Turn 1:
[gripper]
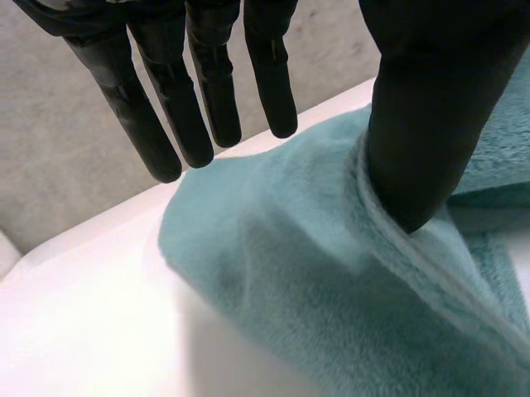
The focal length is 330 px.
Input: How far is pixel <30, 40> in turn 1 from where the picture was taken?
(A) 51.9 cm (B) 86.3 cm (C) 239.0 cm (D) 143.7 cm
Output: (A) 51.9 cm
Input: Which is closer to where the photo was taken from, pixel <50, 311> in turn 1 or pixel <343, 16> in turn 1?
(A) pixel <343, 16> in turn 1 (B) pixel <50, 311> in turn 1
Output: (B) pixel <50, 311> in turn 1
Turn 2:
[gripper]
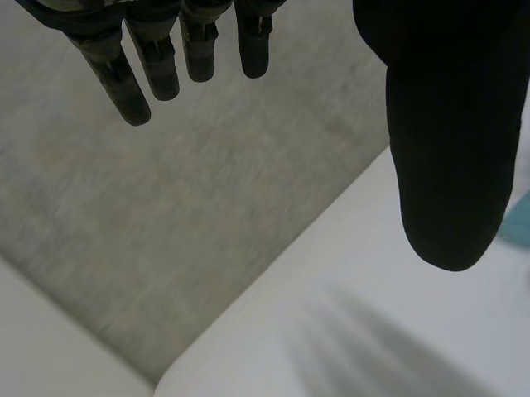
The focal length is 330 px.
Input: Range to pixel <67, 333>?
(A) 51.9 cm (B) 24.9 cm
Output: (A) 51.9 cm
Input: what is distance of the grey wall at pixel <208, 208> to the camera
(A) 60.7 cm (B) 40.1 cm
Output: (A) 60.7 cm
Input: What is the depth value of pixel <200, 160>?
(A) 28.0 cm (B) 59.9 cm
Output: (B) 59.9 cm
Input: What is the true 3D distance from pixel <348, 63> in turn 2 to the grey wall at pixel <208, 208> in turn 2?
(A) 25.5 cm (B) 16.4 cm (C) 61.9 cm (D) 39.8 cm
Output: (D) 39.8 cm
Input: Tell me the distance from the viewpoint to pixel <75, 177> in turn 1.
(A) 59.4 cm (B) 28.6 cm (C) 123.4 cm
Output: (A) 59.4 cm
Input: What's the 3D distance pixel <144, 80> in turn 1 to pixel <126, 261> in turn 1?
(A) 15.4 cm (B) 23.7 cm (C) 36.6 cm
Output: (C) 36.6 cm
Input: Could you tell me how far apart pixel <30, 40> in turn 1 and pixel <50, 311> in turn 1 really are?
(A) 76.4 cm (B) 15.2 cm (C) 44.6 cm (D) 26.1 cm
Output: (C) 44.6 cm
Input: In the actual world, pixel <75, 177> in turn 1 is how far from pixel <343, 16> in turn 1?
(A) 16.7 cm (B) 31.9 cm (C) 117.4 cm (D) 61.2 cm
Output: (D) 61.2 cm
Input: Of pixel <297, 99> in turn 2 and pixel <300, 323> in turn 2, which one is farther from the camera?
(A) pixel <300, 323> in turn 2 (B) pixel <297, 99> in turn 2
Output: (B) pixel <297, 99> in turn 2
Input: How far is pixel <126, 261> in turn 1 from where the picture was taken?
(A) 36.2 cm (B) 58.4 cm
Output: (A) 36.2 cm
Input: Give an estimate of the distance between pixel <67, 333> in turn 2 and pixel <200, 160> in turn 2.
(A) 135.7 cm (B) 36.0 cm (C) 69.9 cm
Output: (B) 36.0 cm
